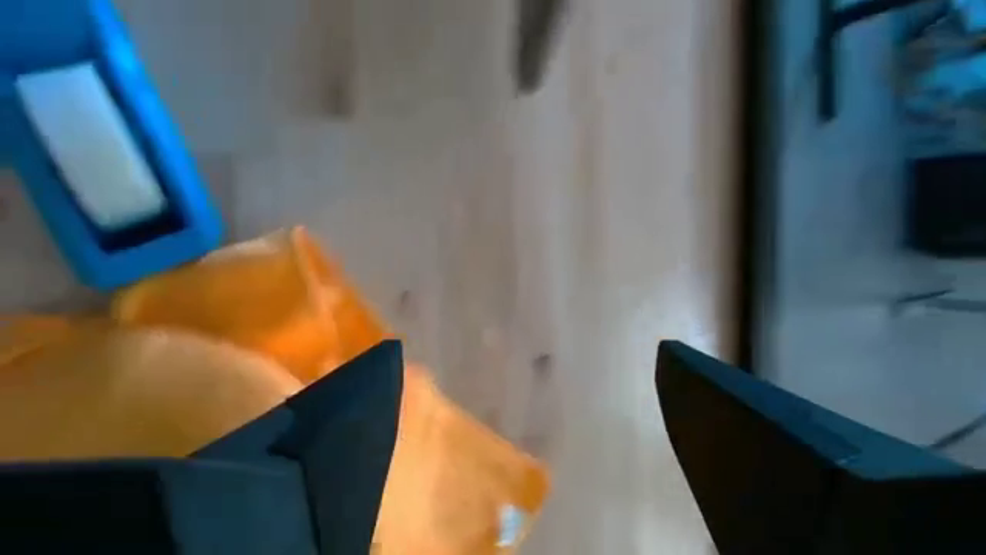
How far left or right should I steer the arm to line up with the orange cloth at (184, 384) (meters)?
0.125 to the left
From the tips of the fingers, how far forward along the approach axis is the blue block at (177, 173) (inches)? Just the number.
2.9
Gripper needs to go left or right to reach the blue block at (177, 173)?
left
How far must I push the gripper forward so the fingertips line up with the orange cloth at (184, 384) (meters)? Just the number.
0.061
